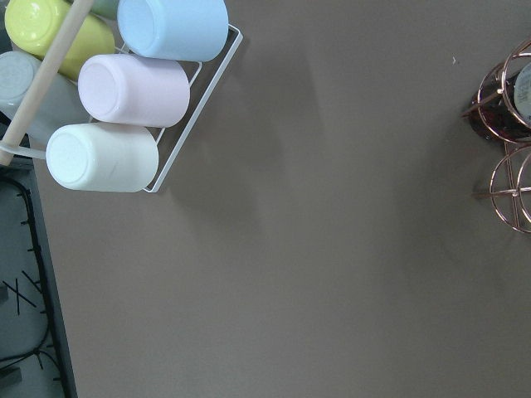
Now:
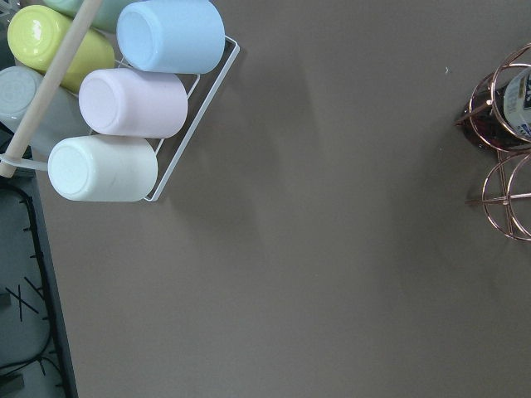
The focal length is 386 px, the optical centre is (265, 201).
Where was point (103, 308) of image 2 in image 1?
[102, 301]
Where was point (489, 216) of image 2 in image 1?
[496, 209]
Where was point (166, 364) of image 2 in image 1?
[166, 358]
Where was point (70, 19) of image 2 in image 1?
[70, 3]
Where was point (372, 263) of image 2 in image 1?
[376, 256]
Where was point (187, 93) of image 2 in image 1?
[189, 81]
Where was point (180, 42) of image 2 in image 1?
[183, 27]
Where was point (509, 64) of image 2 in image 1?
[518, 53]
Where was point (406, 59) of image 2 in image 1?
[413, 49]
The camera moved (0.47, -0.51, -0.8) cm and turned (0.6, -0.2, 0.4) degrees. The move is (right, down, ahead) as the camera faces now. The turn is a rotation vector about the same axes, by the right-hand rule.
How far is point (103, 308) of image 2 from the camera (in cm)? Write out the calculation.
Same point in image 1: (102, 301)
Lens distortion: small
Without the rotation = (102, 301) rotated by (-0.6, 0.2, -0.4) degrees = (104, 306)
Parallax in y = 306 − 308 = -2 px, too small to triangulate
Depth ≈ 50.5 cm
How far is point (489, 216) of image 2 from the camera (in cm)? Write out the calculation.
Same point in image 1: (496, 209)
Lens distortion: small
Without the rotation = (496, 209) rotated by (-0.6, 0.2, -0.4) degrees = (498, 211)
Parallax in x = 498 − 489 = 9 px, too small to triangulate
Depth ≈ 40.8 cm
